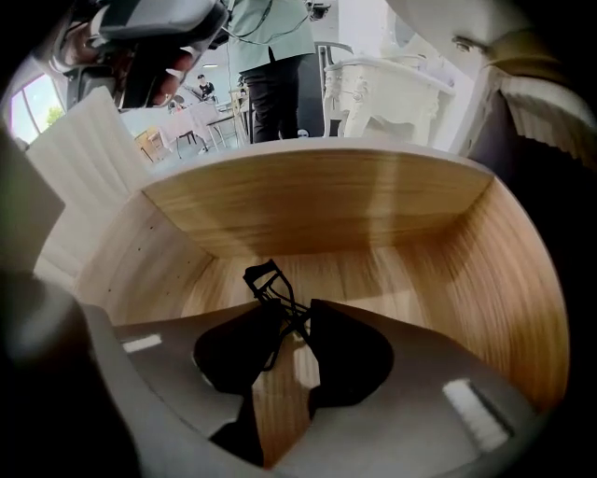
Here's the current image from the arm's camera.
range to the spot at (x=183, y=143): 1841 millimeters.
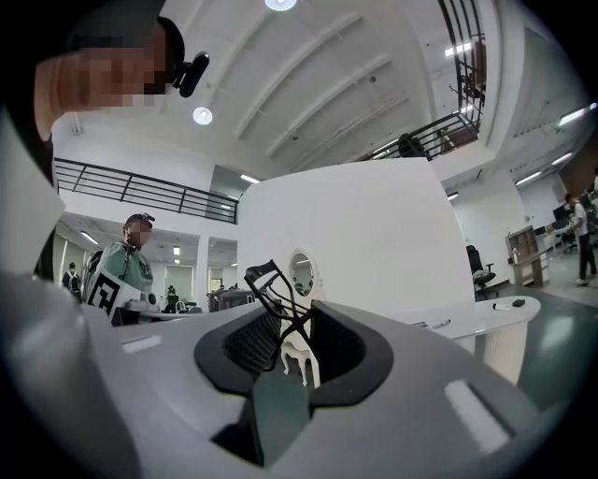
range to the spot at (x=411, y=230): 992 millimeters.
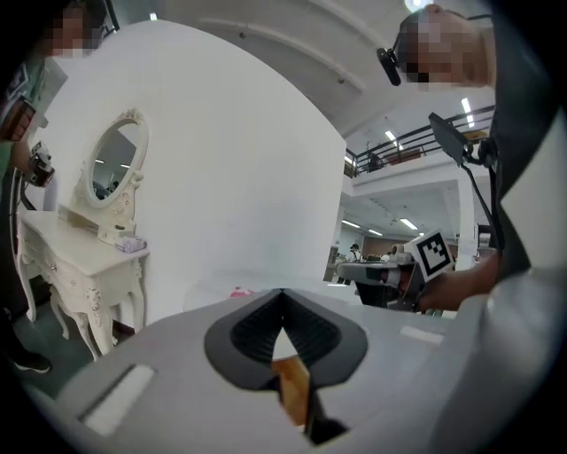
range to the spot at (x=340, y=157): 1051 millimeters.
